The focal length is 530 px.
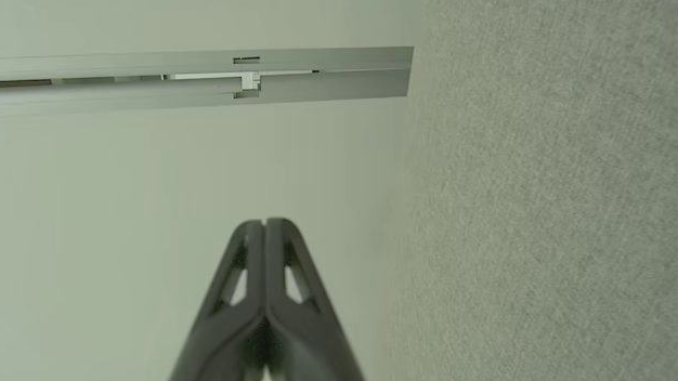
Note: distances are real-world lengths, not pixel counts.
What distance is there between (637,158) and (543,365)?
102 mm

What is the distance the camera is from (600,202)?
0.209 meters

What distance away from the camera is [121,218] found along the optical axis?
81.5 centimetres

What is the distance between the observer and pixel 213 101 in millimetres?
734

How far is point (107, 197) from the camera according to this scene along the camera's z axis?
79.0 centimetres

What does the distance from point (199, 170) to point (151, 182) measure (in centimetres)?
7.8

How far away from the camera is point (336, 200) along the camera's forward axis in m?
0.866

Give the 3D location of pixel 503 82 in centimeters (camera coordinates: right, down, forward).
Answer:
(7.7, -5.1, 27.2)

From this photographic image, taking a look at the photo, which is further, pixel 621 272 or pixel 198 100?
pixel 198 100

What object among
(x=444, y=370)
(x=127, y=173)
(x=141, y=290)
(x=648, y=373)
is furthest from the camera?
(x=141, y=290)

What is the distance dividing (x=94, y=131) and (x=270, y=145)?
0.255 m

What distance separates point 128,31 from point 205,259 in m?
0.395

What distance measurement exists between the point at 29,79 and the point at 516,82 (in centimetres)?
64.4

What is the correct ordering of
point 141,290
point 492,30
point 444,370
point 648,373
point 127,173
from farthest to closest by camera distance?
point 141,290 > point 127,173 > point 444,370 > point 492,30 > point 648,373

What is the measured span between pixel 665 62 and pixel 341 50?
1.882ft

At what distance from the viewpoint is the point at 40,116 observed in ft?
2.301

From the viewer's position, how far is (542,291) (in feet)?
0.800

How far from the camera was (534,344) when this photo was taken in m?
0.252

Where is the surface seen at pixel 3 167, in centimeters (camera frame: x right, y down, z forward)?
(-49.4, -3.5, 73.2)

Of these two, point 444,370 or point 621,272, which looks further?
point 444,370

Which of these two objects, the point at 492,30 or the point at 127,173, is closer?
the point at 492,30

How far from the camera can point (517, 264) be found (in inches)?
10.39

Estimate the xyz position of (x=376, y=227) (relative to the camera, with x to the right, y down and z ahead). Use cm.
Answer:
(6.1, 6.1, 90.4)
